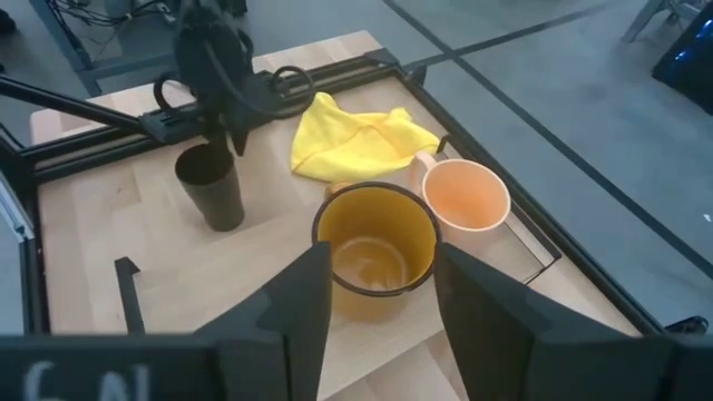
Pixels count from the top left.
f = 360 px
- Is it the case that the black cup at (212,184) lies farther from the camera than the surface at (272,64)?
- no
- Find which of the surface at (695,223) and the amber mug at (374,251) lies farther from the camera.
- The surface at (695,223) is deeper.
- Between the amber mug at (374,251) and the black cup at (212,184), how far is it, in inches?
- Approximately 9.3 in.
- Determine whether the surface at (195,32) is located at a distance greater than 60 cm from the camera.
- no
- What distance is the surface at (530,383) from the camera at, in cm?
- About 6.1 cm.
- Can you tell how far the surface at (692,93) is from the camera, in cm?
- Roughly 257.3 cm.
